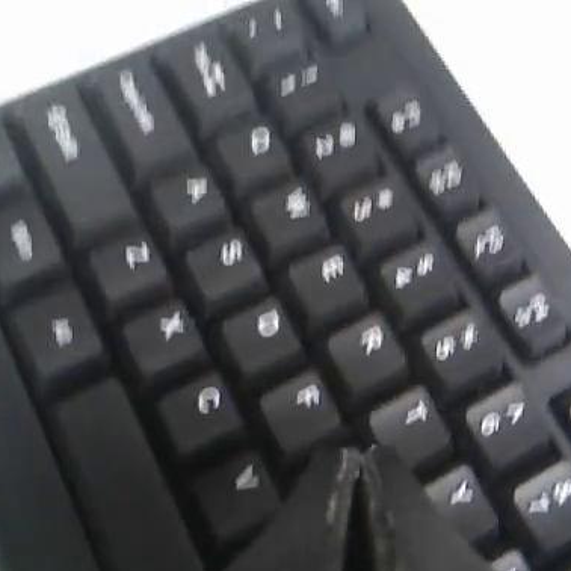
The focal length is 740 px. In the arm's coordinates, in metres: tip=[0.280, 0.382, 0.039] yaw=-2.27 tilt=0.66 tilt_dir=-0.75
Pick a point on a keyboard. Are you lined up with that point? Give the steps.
Keyboard: pixel (245, 248)
Where the gripper would land if it went straight down: (343, 547)
Offset right in the image ≈ -0.023 m
Offset up in the image ≈ 0.065 m
Image right, in the arm's axes = (cos(yaw), sin(yaw)) = (cos(-2.27), sin(-2.27)) = (-0.644, -0.765)
Image up, in the arm's axes = (-sin(yaw), cos(yaw)) = (0.765, -0.644)
Move = offset right * image right + offset up * image up = -0.023 * (-0.644, -0.765) + 0.065 * (0.765, -0.644) = (0.065, -0.024) m
New position = tip + move = (0.280, 0.382) + (0.065, -0.024) = (0.345, 0.358) m
Distance to move = sqrt(0.065^2 + (-0.024)^2) = 0.069 m
Lined up (within 0.02 m)? 0.069 >= 0.02, so no
